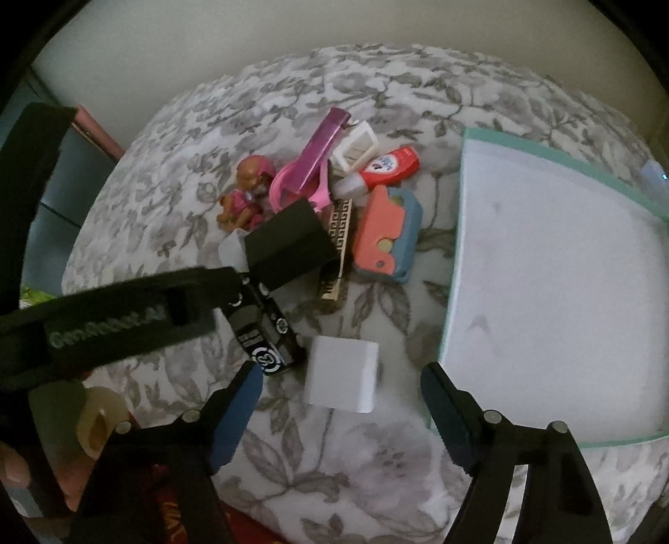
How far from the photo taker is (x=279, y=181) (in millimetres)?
191

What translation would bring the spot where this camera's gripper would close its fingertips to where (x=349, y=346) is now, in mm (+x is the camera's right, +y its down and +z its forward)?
(5, -7, 18)

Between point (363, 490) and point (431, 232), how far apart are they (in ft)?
0.626

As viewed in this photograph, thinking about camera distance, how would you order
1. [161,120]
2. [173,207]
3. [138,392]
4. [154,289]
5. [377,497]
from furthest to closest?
[161,120] → [173,207] → [138,392] → [377,497] → [154,289]

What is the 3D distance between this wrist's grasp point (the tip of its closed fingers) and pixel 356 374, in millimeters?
17

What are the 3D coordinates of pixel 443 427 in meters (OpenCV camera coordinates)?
(0.039, 0.050, 0.082)

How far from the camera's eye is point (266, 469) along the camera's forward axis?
0.512 feet

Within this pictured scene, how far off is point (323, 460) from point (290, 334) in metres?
0.092

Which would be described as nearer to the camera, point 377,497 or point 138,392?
point 377,497

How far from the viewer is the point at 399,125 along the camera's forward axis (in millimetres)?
221

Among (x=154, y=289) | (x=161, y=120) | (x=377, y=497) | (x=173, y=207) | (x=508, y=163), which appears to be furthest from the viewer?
(x=161, y=120)

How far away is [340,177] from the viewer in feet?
0.709

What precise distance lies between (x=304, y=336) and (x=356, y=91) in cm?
30.8

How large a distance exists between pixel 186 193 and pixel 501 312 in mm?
369

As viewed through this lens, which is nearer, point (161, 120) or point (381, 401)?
point (381, 401)

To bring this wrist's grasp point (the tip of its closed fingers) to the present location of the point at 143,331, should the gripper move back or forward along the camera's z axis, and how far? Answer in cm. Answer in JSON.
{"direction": "back", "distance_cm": 6.9}

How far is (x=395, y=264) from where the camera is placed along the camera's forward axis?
16.1 cm

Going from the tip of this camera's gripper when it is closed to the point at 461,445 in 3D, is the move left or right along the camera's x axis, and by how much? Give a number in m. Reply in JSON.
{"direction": "right", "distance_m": 0.039}

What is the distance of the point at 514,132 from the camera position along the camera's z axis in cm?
18.6

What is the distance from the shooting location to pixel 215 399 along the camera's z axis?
0.079 meters

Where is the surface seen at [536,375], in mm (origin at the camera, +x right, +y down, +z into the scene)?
(133, 55, 129)

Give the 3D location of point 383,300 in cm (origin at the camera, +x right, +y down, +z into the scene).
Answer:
(3.0, 0.4, 17.5)

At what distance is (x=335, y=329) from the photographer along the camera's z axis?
17.8 centimetres

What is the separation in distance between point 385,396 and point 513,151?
0.230 metres

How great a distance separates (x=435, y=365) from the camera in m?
0.101

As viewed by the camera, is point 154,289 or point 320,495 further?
point 320,495
